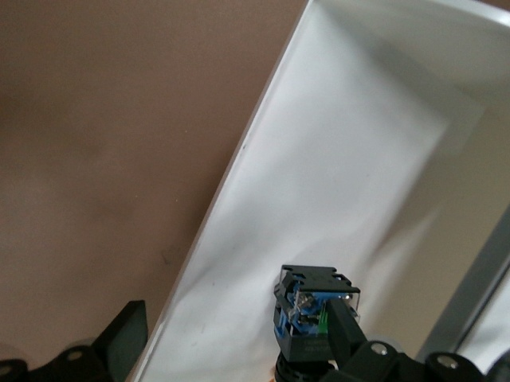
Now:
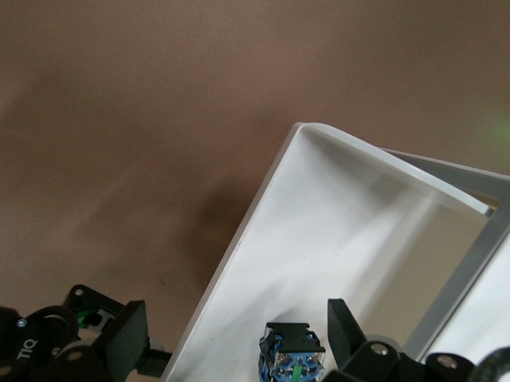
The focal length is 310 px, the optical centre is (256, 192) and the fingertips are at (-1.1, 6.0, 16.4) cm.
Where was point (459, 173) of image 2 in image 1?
out of view
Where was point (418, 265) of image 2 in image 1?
[472, 189]
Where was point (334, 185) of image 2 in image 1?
[362, 77]
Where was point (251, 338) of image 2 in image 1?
[263, 285]
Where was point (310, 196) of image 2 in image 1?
[333, 91]
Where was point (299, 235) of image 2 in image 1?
[319, 145]
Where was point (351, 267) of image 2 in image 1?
[385, 193]
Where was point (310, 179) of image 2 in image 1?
[331, 68]
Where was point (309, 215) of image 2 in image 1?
[332, 117]
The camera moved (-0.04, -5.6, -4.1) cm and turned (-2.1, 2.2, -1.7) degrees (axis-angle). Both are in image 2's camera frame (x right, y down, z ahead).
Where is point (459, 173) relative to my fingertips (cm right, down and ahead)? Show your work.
Match in image 1: out of view, so can't triangulate
Depth by eye ≈ 17.2 cm
Right of the camera = (x - centre x) · depth / focal length = (459 - 256) · 17.2 / 310 = 11.3 cm
Down from the camera = (y - centre y) · depth / focal length = (173 - 192) · 17.2 / 310 = -1.1 cm
Offset = (right, down, depth) - fingertips = (11.3, -1.1, 17.2) - (-1.1, 6.0, 16.4) = (12.4, -7.1, 0.8) cm
Would the fingertips close on that exact spot? no
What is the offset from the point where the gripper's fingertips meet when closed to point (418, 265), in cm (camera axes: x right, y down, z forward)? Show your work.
Match in image 1: (472, 189)
Lens distortion: small
Without the rotation = (472, 189) rotated by (2.1, -2.2, 1.7) degrees = (455, 184)
Parallax in y = 184 - 265 = -81 px
Pixels from centre = 184 - 192 = -8 px
Depth = (focal length · move down - pixels from centre · move ahead) / parallax = (310 · (-5.6) - (-8) · (-4.1)) / (-81) = (-1736 - 32.8) / (-81) = -1768.8 / (-81) = 21.8 cm
Right of the camera ≈ 11.5 cm
Down from the camera ≈ 5.2 cm
Offset = (right, down, depth) - fingertips = (11.5, 5.2, 21.8) - (-1.1, 6.0, 16.4) = (12.6, -0.8, 5.4) cm
Would the fingertips close on that exact spot? no
